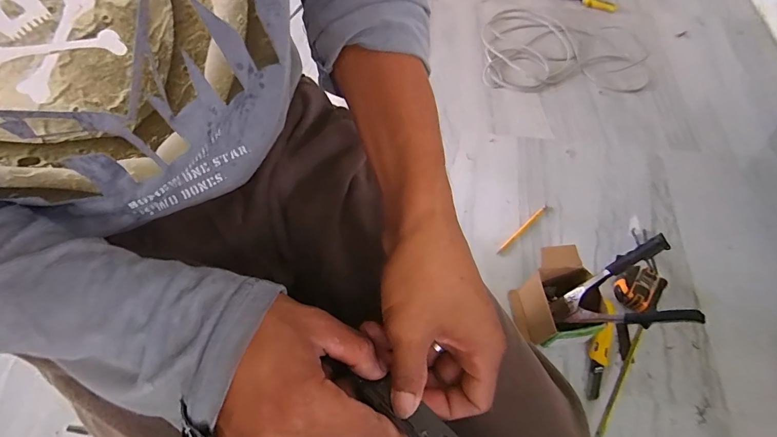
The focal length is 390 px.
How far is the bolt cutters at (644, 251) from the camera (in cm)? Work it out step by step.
Edge pixels: (553, 315), (704, 315)
Real span ≈ 27.0 cm
Apparent span = 704 − 553 = 151 px
Distance from the camera = focal length × real span ÷ apparent span = 390 × 27.0 ÷ 151 = 69.7 cm
